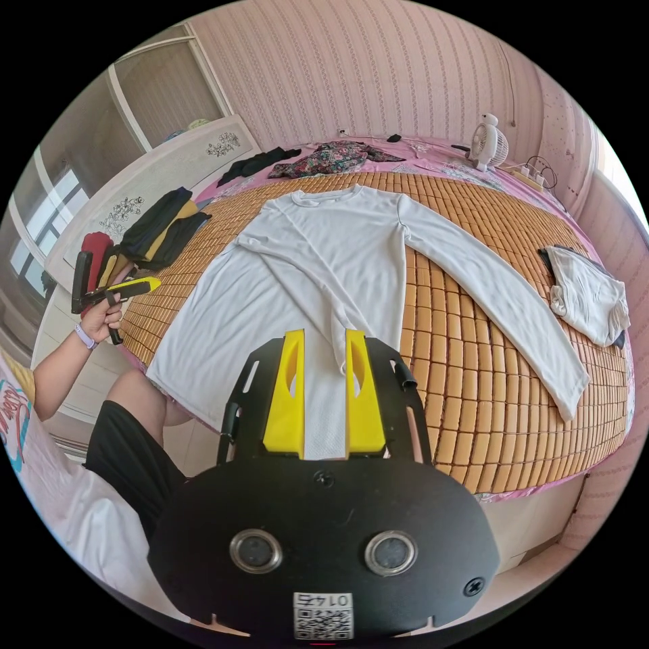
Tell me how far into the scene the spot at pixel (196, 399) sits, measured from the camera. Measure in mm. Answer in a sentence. The range from the camera to the spot at pixel (196, 399) is 279 millimetres.
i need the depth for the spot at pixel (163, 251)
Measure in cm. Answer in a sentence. The spot at pixel (163, 251) has a depth from the camera of 53.2 centimetres.
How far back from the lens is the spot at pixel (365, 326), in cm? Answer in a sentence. The distance from the camera to the spot at pixel (365, 326) is 27.6 centimetres.
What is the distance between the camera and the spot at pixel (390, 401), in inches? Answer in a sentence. The estimated depth of the spot at pixel (390, 401) from the camera is 2.8 inches.
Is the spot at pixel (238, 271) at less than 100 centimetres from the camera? yes
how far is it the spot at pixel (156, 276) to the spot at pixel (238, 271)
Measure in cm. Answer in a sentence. The straight-line distance between the spot at pixel (156, 276) and the spot at pixel (238, 271) is 51.4 centimetres.
